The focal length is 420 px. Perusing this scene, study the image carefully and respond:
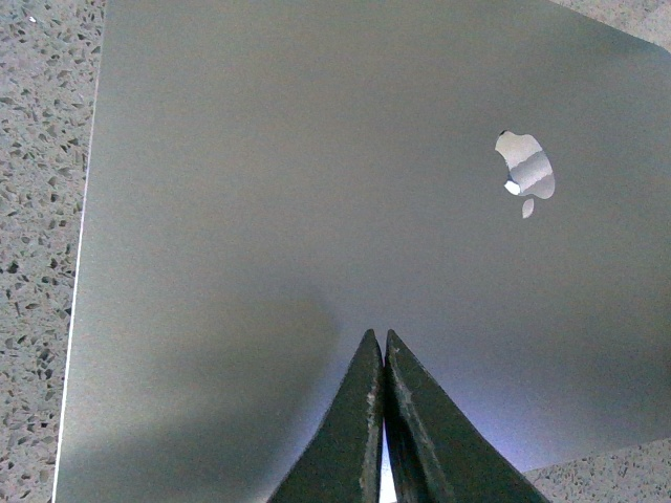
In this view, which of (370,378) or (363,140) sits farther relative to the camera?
(363,140)

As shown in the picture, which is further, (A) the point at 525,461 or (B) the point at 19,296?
(A) the point at 525,461

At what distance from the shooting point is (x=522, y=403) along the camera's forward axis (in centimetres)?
13.1

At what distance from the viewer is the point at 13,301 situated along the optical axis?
0.11m

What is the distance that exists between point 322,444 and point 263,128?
0.265 feet

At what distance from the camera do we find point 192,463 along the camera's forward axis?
0.294 feet

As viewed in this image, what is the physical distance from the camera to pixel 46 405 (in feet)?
0.33

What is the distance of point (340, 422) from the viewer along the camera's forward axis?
6.7cm

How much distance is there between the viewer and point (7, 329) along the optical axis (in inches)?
4.10

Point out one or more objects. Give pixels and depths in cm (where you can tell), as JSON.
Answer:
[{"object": "lid", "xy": [316, 189], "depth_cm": 11.3}, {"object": "logo", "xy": [526, 173]}]

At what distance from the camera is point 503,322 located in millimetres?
132

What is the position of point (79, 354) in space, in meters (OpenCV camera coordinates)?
(-0.059, 0.022, 0.095)

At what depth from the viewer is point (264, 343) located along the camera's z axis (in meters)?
0.10

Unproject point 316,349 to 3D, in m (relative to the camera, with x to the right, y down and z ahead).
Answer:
(-0.005, 0.023, 0.104)

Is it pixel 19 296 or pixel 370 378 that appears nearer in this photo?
pixel 370 378

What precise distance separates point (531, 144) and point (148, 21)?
0.454ft

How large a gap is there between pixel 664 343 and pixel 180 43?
0.22m

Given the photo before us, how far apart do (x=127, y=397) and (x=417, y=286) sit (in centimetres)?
7.8
